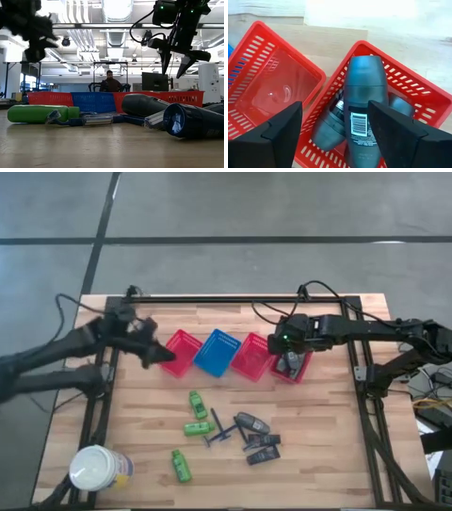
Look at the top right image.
1. my fingertips and the red basket at column 434, row 101, less than 0.3 metres apart?
Yes
